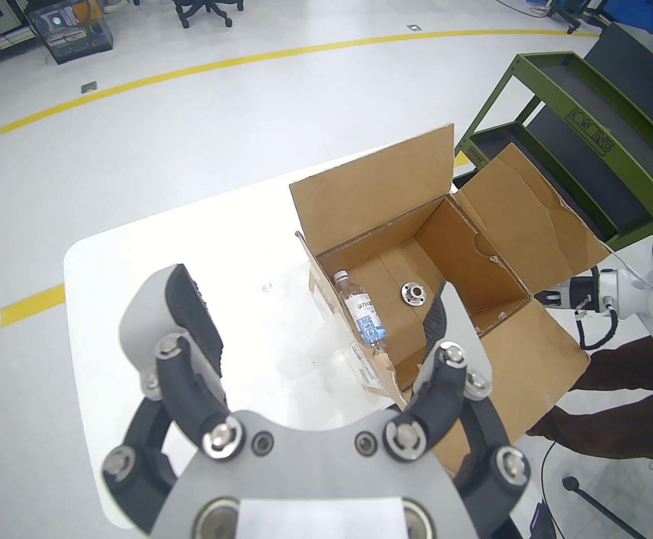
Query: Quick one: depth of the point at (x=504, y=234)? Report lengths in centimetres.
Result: ~41.0 centimetres
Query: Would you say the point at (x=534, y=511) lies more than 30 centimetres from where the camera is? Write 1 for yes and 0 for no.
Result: 1
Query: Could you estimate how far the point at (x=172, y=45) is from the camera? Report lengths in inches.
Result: ~71.5 inches
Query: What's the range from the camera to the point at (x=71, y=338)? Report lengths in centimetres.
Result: ~46.0 centimetres
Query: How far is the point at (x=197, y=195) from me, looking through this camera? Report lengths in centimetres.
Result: ~131.2 centimetres
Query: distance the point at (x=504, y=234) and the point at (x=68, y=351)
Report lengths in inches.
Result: ~61.0 inches
